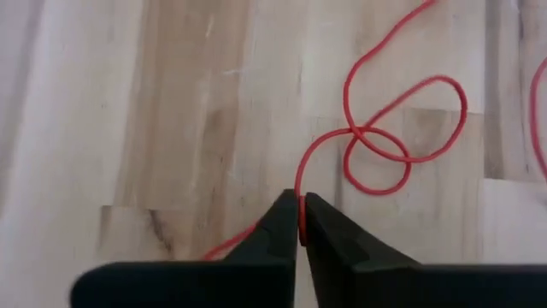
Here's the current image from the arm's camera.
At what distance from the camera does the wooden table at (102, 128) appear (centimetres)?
13.1 cm
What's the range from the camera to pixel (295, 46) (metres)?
0.136 m
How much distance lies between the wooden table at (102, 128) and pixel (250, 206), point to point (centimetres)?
8.0 cm
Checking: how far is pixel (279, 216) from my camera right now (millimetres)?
81 mm
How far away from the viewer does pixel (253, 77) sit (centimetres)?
13.5 cm
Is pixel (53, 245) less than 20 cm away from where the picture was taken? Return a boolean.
true
